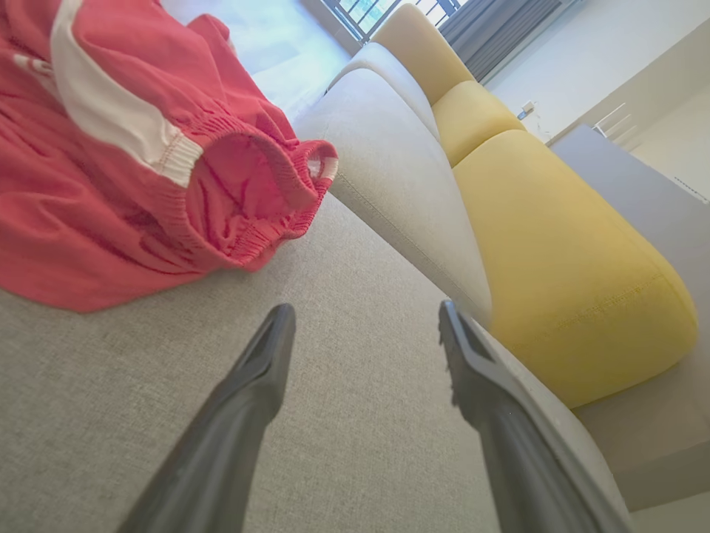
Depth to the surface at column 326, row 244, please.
about 364 mm

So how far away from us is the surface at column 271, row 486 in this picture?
about 189 mm

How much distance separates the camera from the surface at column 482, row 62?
about 3316 mm

